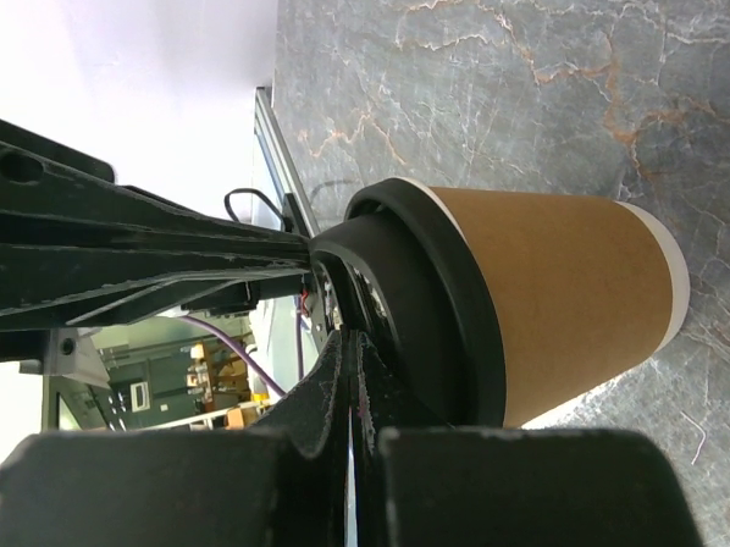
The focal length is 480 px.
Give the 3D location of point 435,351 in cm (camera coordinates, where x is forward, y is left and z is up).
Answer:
(11.2, -1.6, -1.8)

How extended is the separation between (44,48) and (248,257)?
626 mm

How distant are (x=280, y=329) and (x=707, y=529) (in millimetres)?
690

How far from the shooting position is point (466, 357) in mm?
111

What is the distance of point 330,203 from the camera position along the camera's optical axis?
1.580ft

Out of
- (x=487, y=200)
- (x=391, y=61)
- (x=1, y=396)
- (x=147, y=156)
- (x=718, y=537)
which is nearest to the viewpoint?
(x=487, y=200)

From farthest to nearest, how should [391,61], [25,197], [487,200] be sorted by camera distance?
[391,61] > [487,200] > [25,197]

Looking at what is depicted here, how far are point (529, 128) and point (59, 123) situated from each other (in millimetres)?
685

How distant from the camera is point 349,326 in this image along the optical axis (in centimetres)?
14.4

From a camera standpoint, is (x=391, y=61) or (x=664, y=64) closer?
(x=664, y=64)

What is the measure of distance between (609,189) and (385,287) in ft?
0.372

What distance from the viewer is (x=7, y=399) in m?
3.484

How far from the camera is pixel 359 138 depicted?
38.9 centimetres

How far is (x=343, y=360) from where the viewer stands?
11.6cm

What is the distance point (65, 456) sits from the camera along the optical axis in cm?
3.3

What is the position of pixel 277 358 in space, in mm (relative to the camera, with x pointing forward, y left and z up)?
(869, 159, -155)

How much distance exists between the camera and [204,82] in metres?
0.684

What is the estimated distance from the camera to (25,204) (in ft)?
0.372

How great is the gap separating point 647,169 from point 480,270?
0.303 ft

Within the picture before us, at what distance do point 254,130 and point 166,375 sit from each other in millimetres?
4158

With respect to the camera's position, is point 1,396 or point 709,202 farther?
point 1,396

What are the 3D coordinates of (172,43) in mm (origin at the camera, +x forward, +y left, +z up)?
(626, 255, 306)

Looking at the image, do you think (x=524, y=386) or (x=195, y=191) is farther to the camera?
(x=195, y=191)
